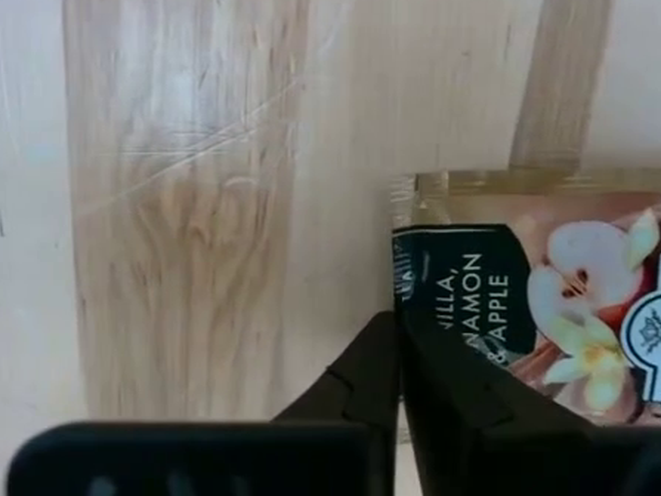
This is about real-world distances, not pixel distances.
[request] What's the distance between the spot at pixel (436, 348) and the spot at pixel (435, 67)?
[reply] Around 2.0 inches.
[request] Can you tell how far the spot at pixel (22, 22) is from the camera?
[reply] Around 3.5 inches.
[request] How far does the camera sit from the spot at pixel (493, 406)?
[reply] Around 2.4 inches.
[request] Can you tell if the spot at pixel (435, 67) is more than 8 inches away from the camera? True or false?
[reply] False.
